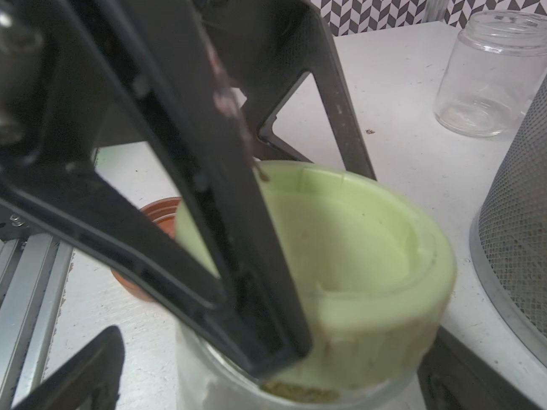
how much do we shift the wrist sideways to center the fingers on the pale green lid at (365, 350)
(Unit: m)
right 0.024
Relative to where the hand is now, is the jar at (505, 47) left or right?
right
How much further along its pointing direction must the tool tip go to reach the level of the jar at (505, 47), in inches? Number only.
9.5
